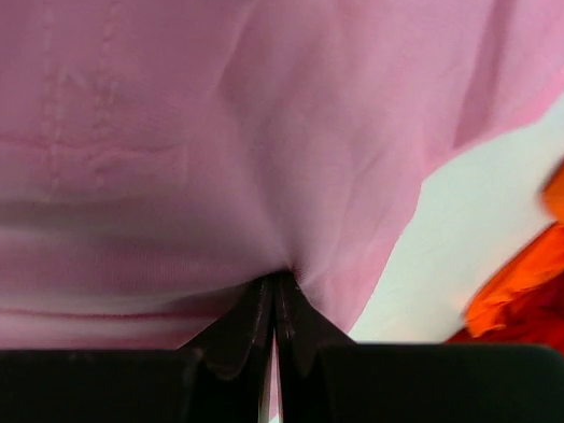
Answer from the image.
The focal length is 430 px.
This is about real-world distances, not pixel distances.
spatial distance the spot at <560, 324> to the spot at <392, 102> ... 33.0 centimetres
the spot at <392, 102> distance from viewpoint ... 12.1 centimetres
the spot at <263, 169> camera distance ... 11.2 centimetres
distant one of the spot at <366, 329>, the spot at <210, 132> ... the spot at <366, 329>
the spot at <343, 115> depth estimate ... 11.5 centimetres
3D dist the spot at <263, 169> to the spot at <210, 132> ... 2.1 centimetres
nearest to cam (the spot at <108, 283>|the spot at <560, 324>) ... the spot at <108, 283>
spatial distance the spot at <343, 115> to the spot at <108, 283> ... 7.7 centimetres
